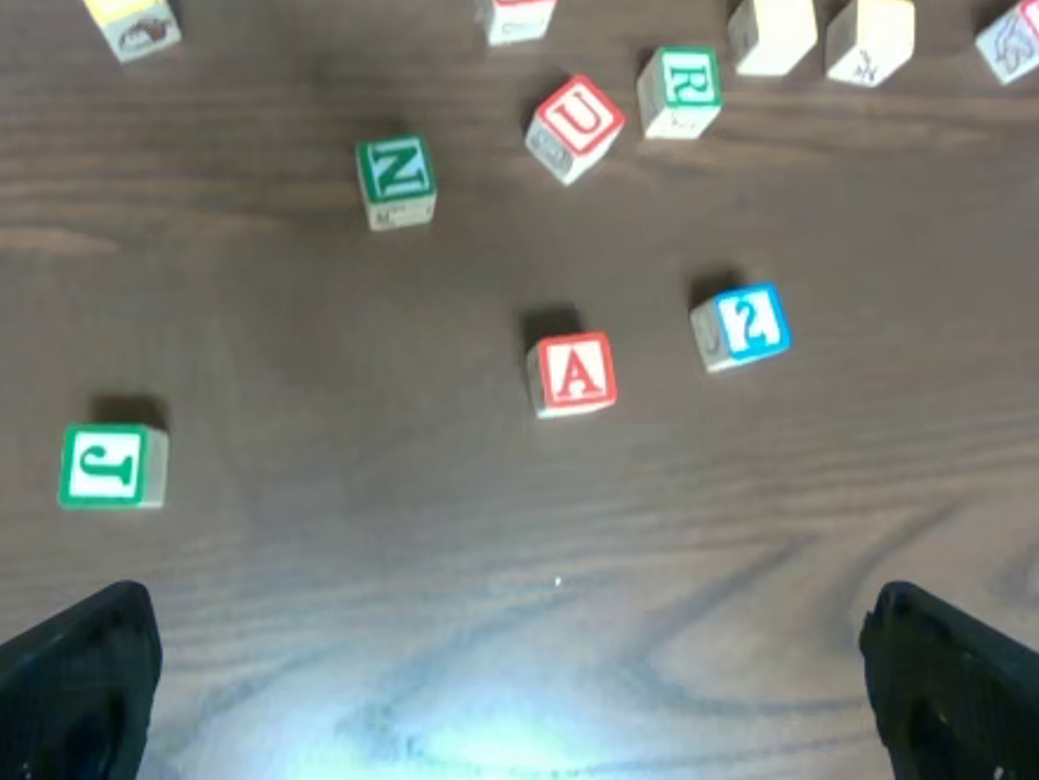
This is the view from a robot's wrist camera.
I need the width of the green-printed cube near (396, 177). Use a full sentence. The real-world width of the green-printed cube near (396, 177) is close to 0.031m.
